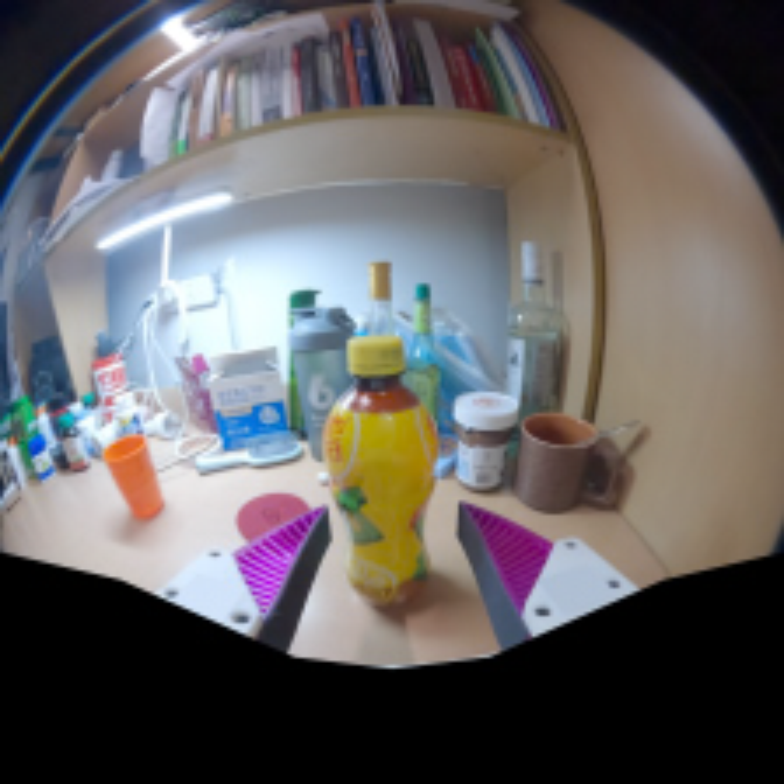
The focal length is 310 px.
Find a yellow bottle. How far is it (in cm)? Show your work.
Position in the image: (379, 439)
Edge pixels: (330, 470), (432, 470)
Span in pixels = 432 - 330 = 102 px
Real span ≈ 5.5 cm
Distance = focal length * real span / span in pixels = 310 * 5.5 / 102 = 16.7 cm
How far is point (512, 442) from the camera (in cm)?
35.7
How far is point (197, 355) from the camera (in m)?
0.466
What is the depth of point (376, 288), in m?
0.376
